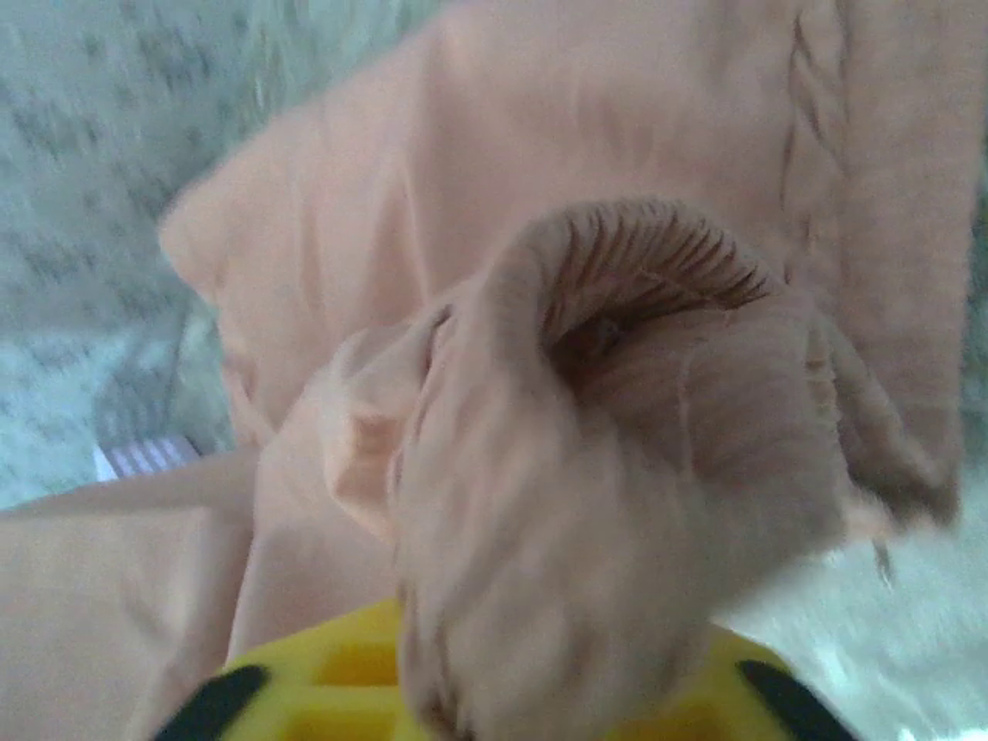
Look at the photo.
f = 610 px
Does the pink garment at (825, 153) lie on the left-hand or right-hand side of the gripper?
Right.
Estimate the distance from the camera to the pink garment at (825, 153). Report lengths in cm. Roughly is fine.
~17 centimeters.
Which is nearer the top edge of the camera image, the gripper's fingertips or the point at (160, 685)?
The gripper's fingertips.
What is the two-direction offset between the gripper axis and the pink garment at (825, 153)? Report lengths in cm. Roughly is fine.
Right: 9 centimeters and up: 6 centimeters.
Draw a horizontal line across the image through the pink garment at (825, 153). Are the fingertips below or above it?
Below.
